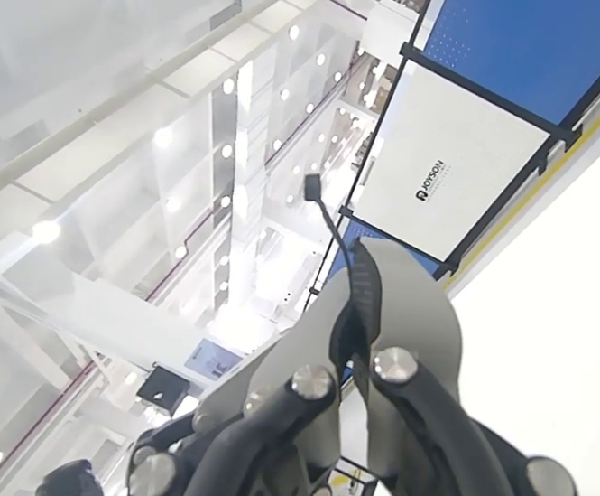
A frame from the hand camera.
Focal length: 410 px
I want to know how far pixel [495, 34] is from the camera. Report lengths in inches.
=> 74.3
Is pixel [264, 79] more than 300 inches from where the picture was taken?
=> No.
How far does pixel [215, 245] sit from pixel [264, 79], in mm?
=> 2487
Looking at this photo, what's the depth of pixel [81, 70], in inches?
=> 173.5
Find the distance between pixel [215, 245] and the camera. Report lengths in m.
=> 6.459
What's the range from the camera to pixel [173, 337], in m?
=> 4.187
